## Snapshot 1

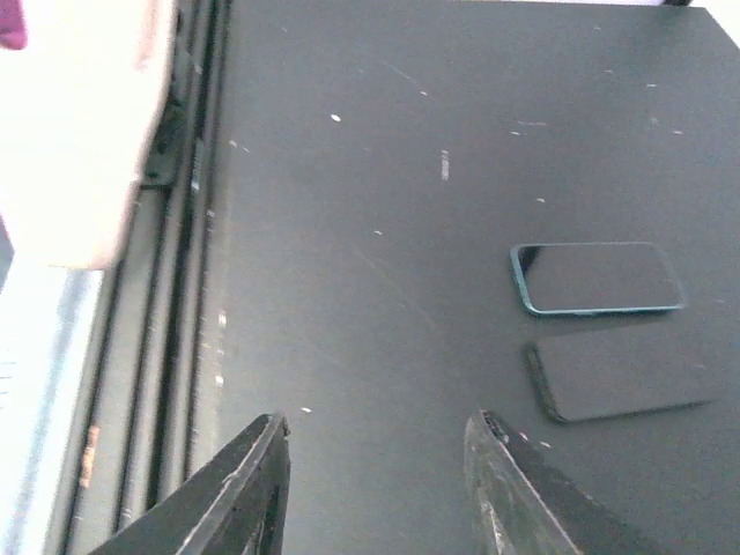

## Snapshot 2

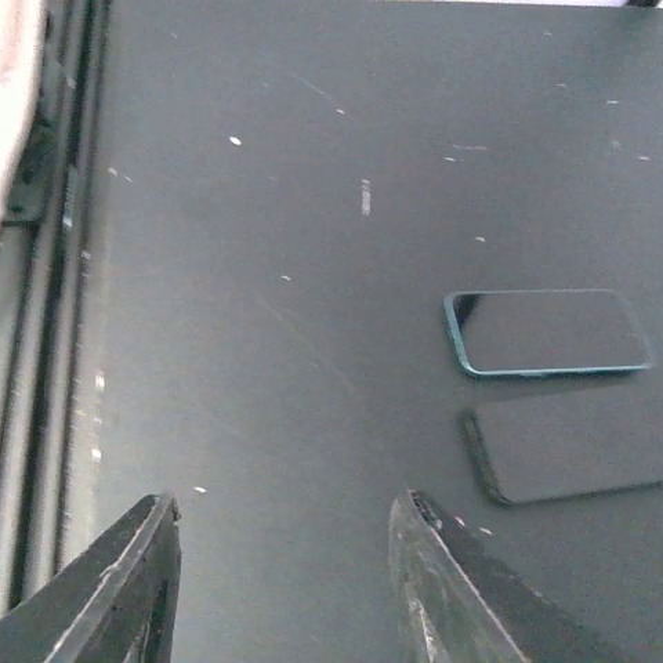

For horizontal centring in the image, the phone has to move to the left.
